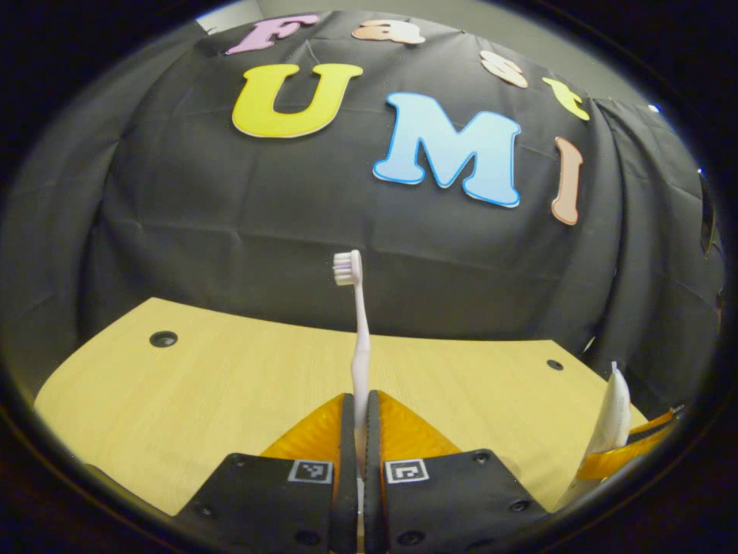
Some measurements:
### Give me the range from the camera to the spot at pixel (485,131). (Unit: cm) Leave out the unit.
49.2

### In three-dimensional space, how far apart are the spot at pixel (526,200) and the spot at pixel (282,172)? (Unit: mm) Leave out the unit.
611

